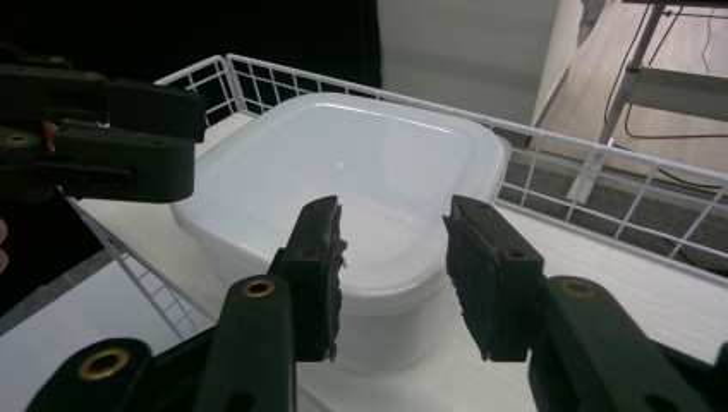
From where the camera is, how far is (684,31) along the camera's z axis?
227.7 centimetres

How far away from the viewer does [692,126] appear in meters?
1.667

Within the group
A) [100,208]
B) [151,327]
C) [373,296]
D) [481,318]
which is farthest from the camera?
[151,327]

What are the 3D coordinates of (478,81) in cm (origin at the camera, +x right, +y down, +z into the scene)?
(49.3, -53.3, 160.0)

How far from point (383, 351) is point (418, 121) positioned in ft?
0.359

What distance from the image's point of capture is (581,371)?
0.162ft

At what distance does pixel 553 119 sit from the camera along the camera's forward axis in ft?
5.876

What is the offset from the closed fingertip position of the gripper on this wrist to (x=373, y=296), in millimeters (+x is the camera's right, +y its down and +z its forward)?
(-6, 21, 2)

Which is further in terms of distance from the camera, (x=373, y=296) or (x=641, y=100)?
(x=641, y=100)

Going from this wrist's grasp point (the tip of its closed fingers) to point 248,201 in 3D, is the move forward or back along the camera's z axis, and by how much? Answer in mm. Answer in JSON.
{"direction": "forward", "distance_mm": 42}

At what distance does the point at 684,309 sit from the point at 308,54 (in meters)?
1.426

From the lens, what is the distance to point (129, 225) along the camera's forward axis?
0.236 meters

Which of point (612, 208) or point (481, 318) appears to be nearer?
point (481, 318)

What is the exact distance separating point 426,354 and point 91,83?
0.589 ft

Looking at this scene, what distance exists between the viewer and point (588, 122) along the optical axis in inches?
68.56

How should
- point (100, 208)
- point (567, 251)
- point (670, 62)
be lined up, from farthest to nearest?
point (670, 62)
point (100, 208)
point (567, 251)

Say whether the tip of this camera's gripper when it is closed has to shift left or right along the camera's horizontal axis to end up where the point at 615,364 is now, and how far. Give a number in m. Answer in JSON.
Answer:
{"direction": "right", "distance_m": 0.023}

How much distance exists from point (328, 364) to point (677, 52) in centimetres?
280.5

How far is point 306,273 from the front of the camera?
0.074 meters

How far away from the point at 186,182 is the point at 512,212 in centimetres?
17.6

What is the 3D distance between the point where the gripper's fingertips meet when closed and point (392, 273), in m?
0.016

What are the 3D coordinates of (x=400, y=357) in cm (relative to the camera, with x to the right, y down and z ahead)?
(1.5, 6.1, 14.9)

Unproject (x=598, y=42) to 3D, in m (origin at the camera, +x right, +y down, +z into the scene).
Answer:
(1.516, -1.056, 2.389)

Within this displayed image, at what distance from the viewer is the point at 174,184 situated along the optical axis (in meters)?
0.130

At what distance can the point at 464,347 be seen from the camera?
0.162 metres

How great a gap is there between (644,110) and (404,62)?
117.6cm
